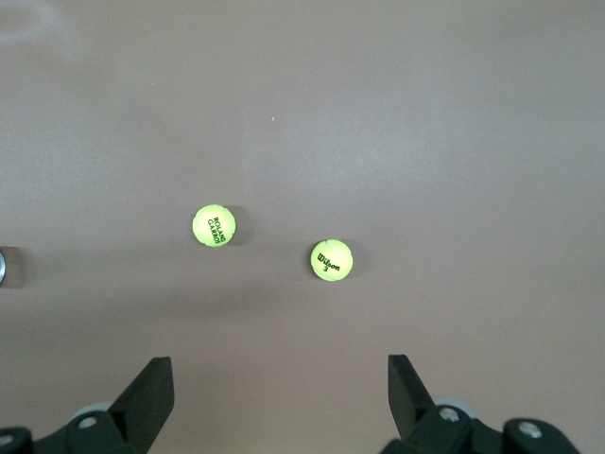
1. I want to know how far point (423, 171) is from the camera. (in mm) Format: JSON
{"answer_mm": 619}
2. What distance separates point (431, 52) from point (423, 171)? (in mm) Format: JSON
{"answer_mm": 195}
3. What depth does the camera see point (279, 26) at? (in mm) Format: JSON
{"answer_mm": 592}
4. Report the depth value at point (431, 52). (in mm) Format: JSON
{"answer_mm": 598}
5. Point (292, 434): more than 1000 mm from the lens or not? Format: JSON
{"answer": false}
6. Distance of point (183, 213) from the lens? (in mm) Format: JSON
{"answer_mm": 627}
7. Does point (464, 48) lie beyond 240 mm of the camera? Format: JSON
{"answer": true}
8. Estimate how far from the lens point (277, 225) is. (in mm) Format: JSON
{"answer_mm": 630}
